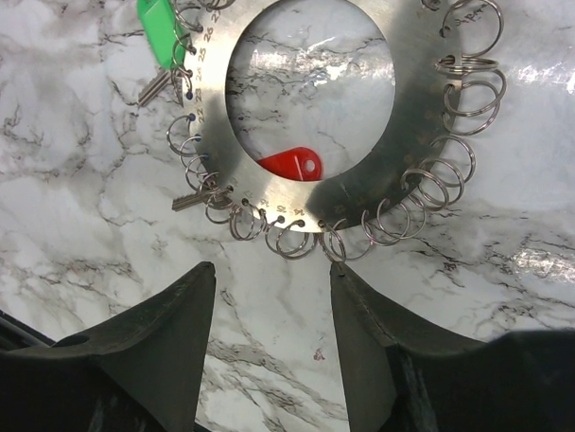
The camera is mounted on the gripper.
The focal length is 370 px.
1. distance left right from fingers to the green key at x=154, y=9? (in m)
That's 0.067 m to the left.
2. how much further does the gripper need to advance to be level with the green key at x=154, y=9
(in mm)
Roughly 145 mm ahead of the tips.
